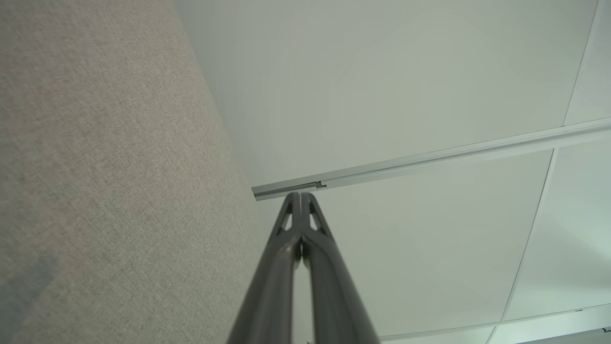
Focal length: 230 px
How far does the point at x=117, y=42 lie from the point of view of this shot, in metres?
0.190 m
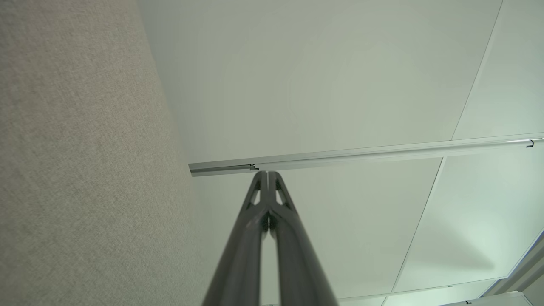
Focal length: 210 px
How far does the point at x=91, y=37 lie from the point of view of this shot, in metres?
0.191 m
